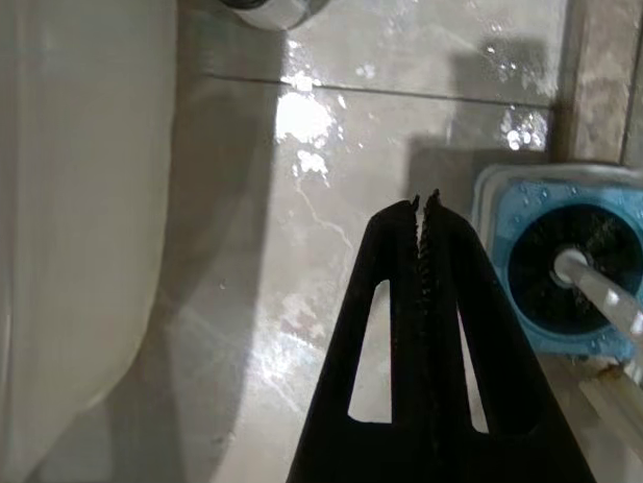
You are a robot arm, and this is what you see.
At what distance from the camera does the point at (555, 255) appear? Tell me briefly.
The point at (555, 255) appears at a camera distance of 38.5 cm.

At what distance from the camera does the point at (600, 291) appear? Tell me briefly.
The point at (600, 291) appears at a camera distance of 32.4 cm.

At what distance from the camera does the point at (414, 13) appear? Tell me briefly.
The point at (414, 13) appears at a camera distance of 51.9 cm.

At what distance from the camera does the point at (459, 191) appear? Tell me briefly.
The point at (459, 191) appears at a camera distance of 55.1 cm.

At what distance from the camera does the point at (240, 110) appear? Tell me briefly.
The point at (240, 110) appears at a camera distance of 54.7 cm.

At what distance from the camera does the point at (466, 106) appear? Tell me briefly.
The point at (466, 106) appears at a camera distance of 53.2 cm.

